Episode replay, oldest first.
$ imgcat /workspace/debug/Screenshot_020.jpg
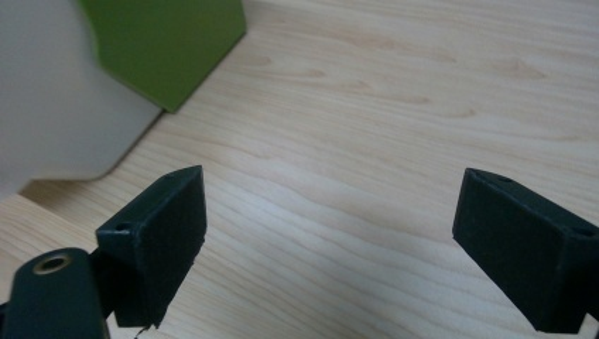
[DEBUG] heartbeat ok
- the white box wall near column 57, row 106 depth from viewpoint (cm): 15.7
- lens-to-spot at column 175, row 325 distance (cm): 15.0
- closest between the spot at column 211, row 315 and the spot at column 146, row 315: spot at column 146, row 315
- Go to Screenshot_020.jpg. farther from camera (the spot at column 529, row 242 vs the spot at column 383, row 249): spot at column 383, row 249
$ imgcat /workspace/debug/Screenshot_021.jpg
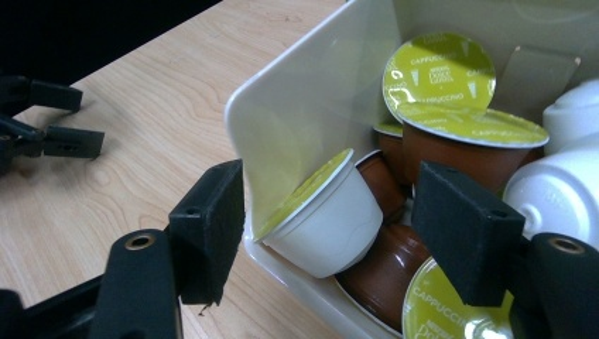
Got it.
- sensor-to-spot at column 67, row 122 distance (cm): 31.5
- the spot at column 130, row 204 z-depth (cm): 22.9
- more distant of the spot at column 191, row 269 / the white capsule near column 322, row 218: white capsule near column 322, row 218
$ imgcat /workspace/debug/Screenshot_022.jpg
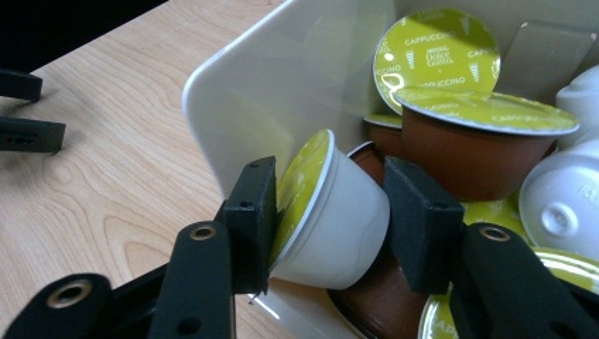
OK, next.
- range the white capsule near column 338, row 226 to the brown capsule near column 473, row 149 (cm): 4.7
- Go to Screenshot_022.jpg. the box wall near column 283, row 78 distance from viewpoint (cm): 10.5
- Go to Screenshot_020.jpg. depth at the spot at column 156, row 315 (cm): 6.6
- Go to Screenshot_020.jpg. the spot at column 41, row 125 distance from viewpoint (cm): 15.3
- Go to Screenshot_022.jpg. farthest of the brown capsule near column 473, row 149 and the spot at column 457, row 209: brown capsule near column 473, row 149
